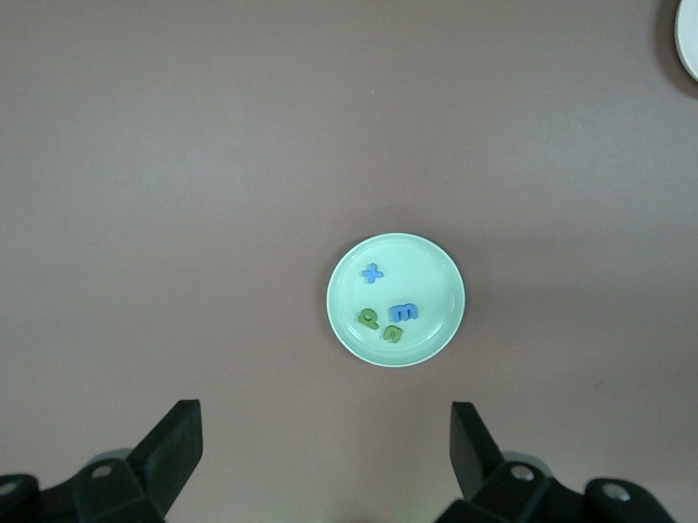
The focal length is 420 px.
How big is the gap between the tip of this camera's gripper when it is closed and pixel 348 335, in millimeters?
471

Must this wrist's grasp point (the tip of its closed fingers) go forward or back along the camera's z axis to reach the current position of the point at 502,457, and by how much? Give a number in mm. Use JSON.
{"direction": "back", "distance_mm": 49}

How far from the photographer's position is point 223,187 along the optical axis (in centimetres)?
61.0

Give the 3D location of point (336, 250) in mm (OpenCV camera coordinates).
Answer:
(-24, -24, 627)

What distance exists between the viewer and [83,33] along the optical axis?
1.875 ft

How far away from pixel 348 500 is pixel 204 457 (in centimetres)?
24.7

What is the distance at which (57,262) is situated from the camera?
62.4cm

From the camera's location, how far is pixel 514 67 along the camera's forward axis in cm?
58.7

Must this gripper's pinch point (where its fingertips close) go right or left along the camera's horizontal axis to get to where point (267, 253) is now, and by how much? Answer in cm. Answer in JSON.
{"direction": "left", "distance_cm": 11.5}

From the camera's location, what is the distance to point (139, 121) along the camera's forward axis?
0.592 metres

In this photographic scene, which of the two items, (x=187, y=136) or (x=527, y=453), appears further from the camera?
(x=527, y=453)

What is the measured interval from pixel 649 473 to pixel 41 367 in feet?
3.261

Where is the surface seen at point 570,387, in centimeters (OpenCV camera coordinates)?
(34.7, 19.3, 66.6)

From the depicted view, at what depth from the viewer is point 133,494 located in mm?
93

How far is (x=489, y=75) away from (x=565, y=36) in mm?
117

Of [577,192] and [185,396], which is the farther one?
[185,396]

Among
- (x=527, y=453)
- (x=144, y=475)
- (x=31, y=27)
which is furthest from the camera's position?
(x=527, y=453)

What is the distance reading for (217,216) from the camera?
24.26 inches

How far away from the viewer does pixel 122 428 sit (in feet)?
2.202

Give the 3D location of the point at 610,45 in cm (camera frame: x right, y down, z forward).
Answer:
(35.9, -30.8, 58.4)

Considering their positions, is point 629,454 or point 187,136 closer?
point 187,136

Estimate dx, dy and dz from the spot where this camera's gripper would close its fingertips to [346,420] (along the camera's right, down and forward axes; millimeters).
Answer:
(0, 183, 507)

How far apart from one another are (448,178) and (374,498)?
530 millimetres

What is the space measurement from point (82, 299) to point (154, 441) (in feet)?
2.044

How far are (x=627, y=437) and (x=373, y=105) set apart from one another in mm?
664

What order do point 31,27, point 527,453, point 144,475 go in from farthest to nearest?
point 527,453 → point 31,27 → point 144,475

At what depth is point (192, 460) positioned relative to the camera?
144 mm
